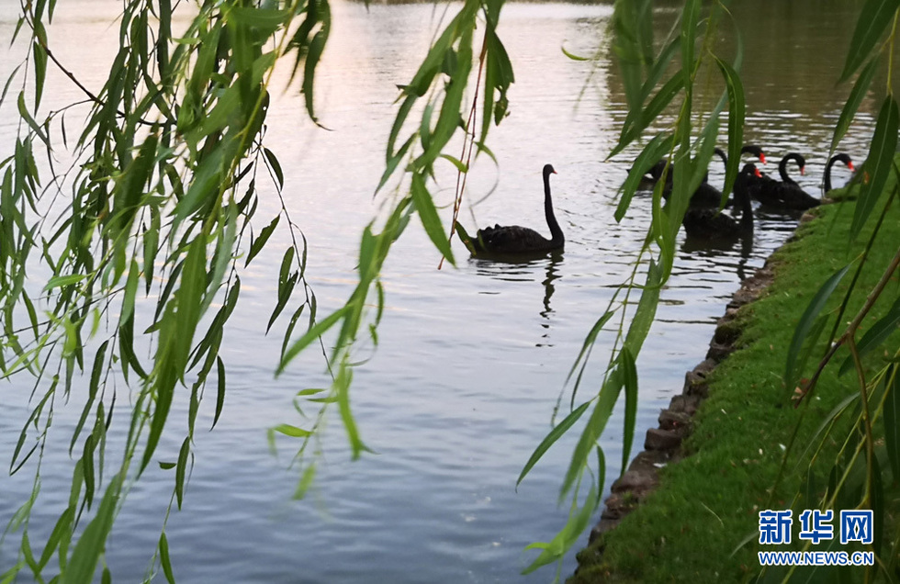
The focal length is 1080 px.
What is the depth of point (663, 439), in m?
5.613
